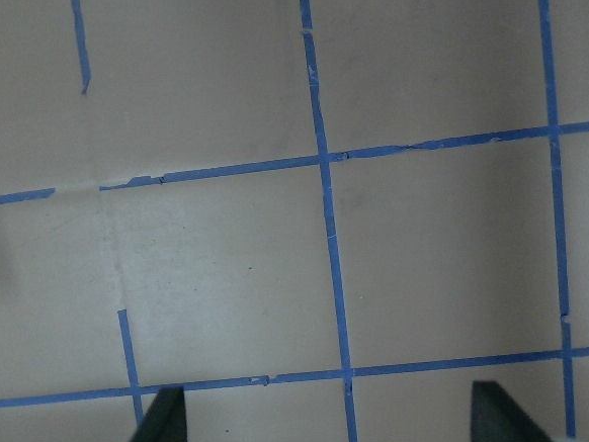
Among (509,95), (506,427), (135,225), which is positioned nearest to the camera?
(506,427)

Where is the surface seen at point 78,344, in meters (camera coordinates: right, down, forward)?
(-0.252, 0.144, 0.546)

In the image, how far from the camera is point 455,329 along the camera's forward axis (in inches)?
20.32

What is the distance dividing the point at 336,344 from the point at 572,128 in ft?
1.104

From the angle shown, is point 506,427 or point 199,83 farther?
point 199,83

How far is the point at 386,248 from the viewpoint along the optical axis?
51.2cm

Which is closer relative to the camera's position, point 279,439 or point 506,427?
point 506,427

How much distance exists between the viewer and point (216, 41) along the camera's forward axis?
1.641 feet

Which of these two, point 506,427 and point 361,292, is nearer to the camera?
point 506,427

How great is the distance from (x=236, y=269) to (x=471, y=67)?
0.328m

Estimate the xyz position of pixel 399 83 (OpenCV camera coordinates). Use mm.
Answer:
(109, -143, 493)

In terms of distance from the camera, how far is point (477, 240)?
50.5cm

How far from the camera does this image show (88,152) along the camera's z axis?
52.1 cm

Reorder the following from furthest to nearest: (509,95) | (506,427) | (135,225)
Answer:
(135,225), (509,95), (506,427)

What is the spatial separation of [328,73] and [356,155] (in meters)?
0.091

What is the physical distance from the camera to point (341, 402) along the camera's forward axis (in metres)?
0.533

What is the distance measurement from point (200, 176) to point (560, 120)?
381mm

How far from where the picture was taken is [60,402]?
21.84 inches

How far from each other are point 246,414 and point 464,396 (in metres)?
0.246

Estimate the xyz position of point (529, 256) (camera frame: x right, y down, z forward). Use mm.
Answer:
(251, 38, 503)

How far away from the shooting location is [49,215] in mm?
532

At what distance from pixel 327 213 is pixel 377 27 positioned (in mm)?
200

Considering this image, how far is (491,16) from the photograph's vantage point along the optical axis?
481mm
